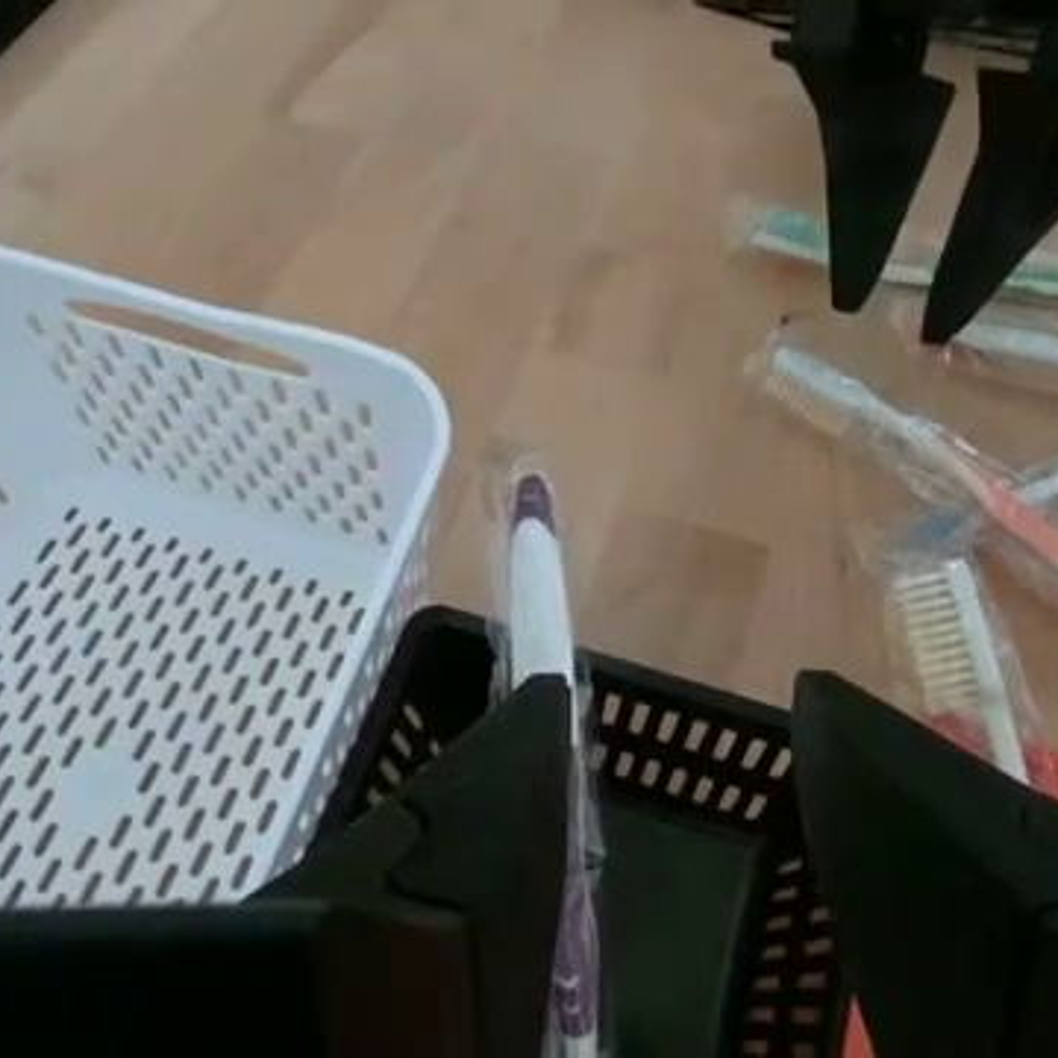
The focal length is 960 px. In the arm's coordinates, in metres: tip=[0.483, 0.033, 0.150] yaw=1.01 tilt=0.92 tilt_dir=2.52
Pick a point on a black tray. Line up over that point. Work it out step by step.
Black tray: at (668, 765)
Going straight down, the gripper lands at: (582, 937)
Offset right in the picture ≈ 0.020 m
Offset up in the picture ≈ 0.039 m
Picture right, in the arm's axes = (cos(yaw), sin(yaw)) = (cos(1.01), sin(1.01)) = (0.532, 0.847)
Picture up, in the arm's axes = (-sin(yaw), cos(yaw)) = (-0.847, 0.532)
Move = offset right × picture right + offset up × picture up = 0.020 × (0.532, 0.847) + 0.039 × (-0.847, 0.532) = (-0.022, 0.038) m
New position = tip + move = (0.483, 0.033) + (-0.022, 0.038) = (0.461, 0.071) m
Length of the move = √((-0.022)² + 0.038²) = 0.044 m
Lined up before moving (within 0.02 m)? 0.044 ≥ 0.02, so no
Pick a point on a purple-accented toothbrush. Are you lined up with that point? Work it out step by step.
Purple-accented toothbrush: at (533, 574)
Going straight down, the gripper lands at: (582, 937)
Offset right in the picture ≈ -0.016 m
Offset up in the picture ≈ 0.062 m
Picture right, in the arm's axes = (cos(yaw), sin(yaw)) = (cos(1.01), sin(1.01)) = (0.532, 0.847)
Picture up, in the arm's axes = (-sin(yaw), cos(yaw)) = (-0.847, 0.532)
Move = offset right × picture right + offset up × picture up = -0.016 × (0.532, 0.847) + 0.062 × (-0.847, 0.532) = (-0.061, 0.019) m
New position = tip + move = (0.483, 0.033) + (-0.061, 0.019) = (0.422, 0.052) m
Length of the move = √((-0.061)² + 0.019²) = 0.064 m
Lined up (within 0.02 m)? 0.064 ≥ 0.02, so no
